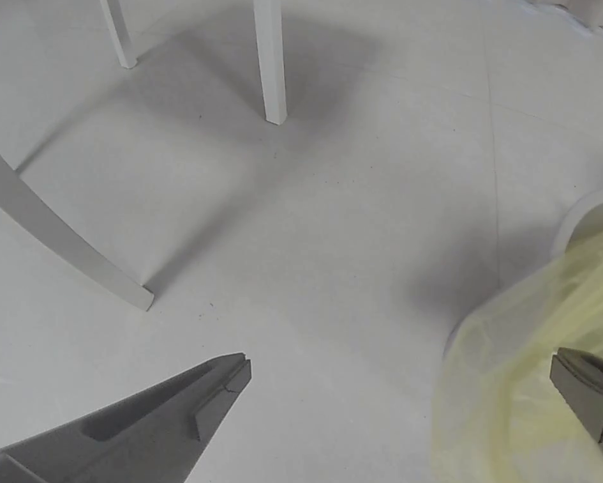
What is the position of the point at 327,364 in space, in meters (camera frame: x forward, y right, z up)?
(0.357, 0.024, -0.133)

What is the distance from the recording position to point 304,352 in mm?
363

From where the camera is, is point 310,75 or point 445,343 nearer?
point 445,343

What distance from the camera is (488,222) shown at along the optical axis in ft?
1.392

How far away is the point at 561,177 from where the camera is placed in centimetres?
45.5

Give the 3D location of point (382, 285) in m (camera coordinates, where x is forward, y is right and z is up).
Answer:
(0.393, 0.095, -0.054)

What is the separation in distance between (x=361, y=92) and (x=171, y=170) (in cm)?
33.8

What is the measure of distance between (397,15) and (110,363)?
34.68 inches

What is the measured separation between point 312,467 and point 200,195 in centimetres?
35.1

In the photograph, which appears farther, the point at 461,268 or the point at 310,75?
the point at 310,75

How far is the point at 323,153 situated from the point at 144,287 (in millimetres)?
300

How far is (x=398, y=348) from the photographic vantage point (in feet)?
1.180

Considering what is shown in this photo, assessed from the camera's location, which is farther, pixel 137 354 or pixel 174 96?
pixel 174 96

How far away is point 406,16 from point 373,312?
72.2 cm

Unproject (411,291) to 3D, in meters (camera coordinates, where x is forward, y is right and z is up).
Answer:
(0.387, 0.131, -0.063)

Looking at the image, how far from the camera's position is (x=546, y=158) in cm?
47.3

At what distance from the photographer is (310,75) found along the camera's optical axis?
566mm

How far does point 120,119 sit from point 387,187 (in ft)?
1.495

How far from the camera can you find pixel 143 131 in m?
0.510

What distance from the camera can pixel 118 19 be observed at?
1.638 feet

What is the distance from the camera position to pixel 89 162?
486 mm
